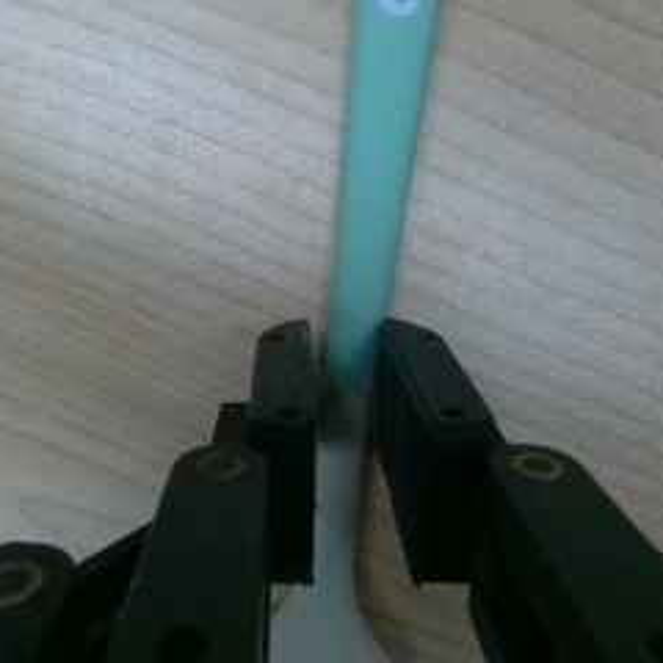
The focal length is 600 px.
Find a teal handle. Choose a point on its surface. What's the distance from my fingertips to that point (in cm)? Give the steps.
Where the fingertips would meet: pixel (342, 366), depth ≈ 11.2 cm
Teal handle: pixel (366, 194), depth ≈ 10.7 cm
Ahead = object depth - fingertip depth = 10.7 - 11.2 = -0.5 cm
Right of the fingertips ≈ 0.4 cm
Down from the fingertips ≈ -3.1 cm
Straight-line distance = √(ahead² + right² + down²) = √((-0.5)² + 0.4² + (-3.1)²) = 3.2 cm
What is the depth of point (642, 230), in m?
0.109
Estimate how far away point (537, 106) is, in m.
0.109
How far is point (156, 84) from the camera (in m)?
0.111
